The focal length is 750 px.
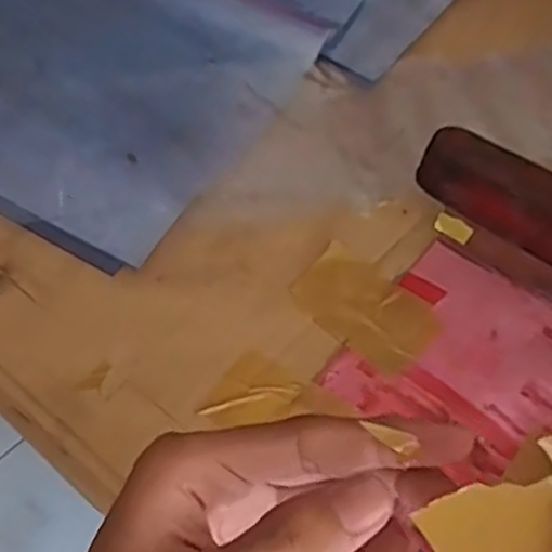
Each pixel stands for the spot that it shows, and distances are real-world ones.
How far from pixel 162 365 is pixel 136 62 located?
21.8 cm

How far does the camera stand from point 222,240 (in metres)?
0.420

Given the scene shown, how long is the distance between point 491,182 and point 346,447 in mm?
222

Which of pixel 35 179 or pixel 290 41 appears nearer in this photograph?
pixel 35 179

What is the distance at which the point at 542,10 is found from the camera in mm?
590

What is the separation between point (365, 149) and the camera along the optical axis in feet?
1.587

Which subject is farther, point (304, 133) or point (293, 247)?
point (304, 133)

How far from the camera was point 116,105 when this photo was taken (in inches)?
18.01

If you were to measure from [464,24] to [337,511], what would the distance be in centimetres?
44.4

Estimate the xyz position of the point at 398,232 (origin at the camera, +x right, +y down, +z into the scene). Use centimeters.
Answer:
(6.8, -2.4, 44.7)

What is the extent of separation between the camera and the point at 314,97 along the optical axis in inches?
19.51

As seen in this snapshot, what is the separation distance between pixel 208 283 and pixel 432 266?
0.125 metres

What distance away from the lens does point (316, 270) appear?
42.3cm

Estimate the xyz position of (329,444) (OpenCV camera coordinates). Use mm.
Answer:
(15, 47, 209)

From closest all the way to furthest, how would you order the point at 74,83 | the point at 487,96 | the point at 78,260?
the point at 78,260
the point at 74,83
the point at 487,96

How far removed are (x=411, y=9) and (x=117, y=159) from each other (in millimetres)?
245

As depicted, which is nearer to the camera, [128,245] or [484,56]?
[128,245]

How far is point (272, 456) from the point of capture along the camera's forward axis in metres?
0.211

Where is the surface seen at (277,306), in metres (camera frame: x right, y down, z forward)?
(0.000, 0.017, 0.404)

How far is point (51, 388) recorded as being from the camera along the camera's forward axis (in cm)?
36.1

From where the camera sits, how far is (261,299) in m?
0.404

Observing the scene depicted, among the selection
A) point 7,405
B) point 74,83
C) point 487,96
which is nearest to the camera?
point 7,405

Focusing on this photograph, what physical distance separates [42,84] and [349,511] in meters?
0.369
